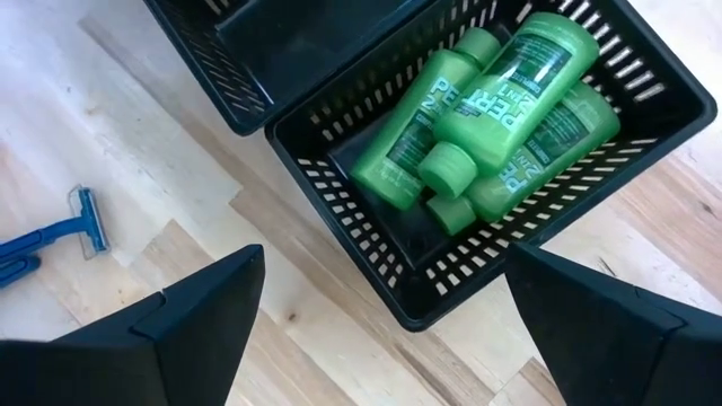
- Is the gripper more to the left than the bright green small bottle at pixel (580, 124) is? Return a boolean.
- True
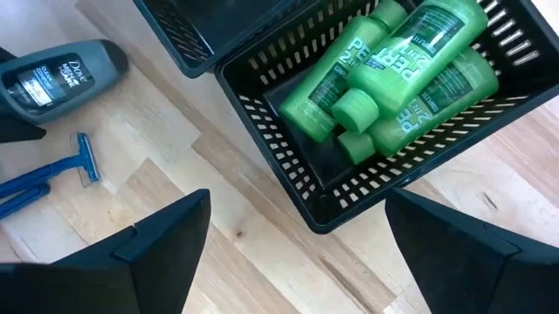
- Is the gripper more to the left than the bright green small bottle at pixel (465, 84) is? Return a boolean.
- True
